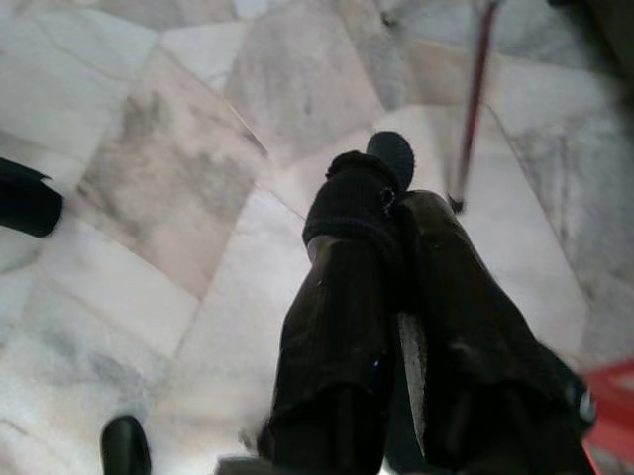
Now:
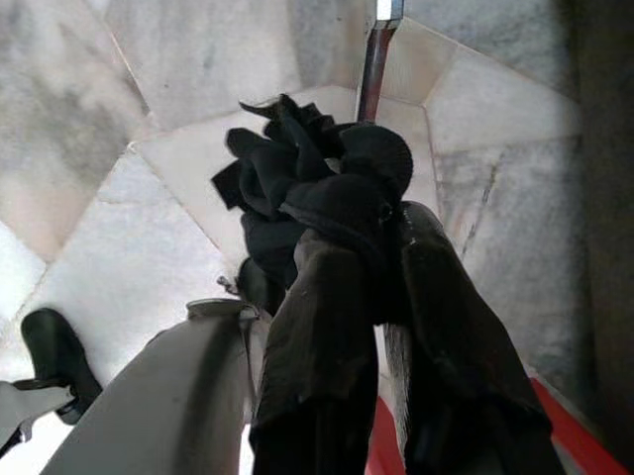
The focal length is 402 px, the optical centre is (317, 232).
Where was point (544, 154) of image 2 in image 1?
[601, 119]
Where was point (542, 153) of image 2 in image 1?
[599, 119]
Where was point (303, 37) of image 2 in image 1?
[378, 75]
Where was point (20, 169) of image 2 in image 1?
[168, 222]
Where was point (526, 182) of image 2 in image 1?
[595, 143]
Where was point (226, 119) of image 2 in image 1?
[332, 147]
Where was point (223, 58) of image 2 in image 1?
[319, 103]
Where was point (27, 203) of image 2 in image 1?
[177, 249]
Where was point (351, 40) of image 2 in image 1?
[415, 69]
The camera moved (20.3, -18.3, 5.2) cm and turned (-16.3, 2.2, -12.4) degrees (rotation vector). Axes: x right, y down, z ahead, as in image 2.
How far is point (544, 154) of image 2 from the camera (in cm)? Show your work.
Same point in image 1: (601, 119)
Lens distortion: small
Corrected for the turn = (601, 119) rotated by (16.3, -2.2, 12.4) degrees = (638, 59)
Disparity in y = 59 - 154 = -95 px
Pixels from centre = 59 - 232 = -173 px
Depth = (focal length × move down - pixels from centre × move ahead) / disparity = (402 × (-18.3) - (-173) × 5.2) / (-95) = (-7356.6 - (-899.6)) / (-95) = -6457 / (-95) = 68.0 cm
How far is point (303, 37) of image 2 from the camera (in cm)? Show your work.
Same point in image 1: (378, 75)
Lens distortion: small
Corrected for the turn = (378, 75) rotated by (16.3, -2.2, 12.4) degrees = (422, -56)
Disparity in x = 422 - 303 = 119 px
Pixels from centre = 422 - 317 = 105 px
Depth = (focal length × move right - pixels from centre × move ahead) / disparity = (402 × 20.3 - 105 × 5.2) / 119 = (8160.6 - 546) / 119 = 7614.6 / 119 = 64.0 cm
